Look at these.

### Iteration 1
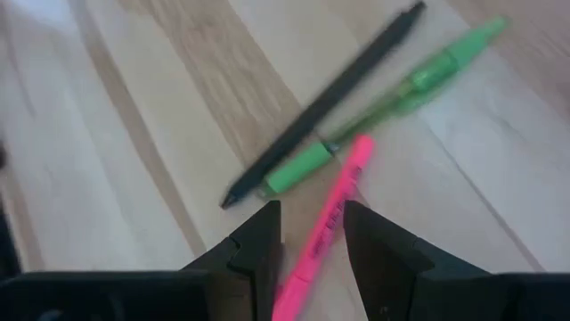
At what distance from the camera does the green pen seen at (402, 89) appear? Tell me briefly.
The green pen seen at (402, 89) sits about 13.7 cm away.
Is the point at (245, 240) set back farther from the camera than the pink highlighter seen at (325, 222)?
Nope.
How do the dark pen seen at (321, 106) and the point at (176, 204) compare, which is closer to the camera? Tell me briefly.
The dark pen seen at (321, 106) is nearer.

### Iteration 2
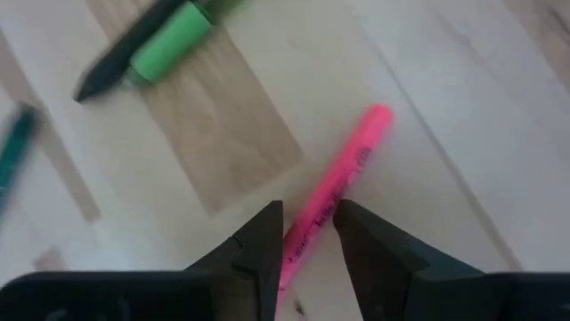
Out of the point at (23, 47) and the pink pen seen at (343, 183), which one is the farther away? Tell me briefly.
The point at (23, 47), it's more distant.
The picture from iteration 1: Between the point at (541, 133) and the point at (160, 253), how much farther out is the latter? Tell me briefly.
That's about 5.2 cm.
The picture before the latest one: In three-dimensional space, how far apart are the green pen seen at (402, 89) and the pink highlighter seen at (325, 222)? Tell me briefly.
I get 7.3 cm.
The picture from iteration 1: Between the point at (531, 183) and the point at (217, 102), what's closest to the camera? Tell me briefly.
Pretty sure it's the point at (531, 183).
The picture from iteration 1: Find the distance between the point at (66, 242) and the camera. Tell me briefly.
I'd estimate 20.0 cm.
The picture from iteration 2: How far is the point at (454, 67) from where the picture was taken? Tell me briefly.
Looks like 9.7 cm.
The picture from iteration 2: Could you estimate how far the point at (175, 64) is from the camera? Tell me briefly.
11.2 cm from the camera.
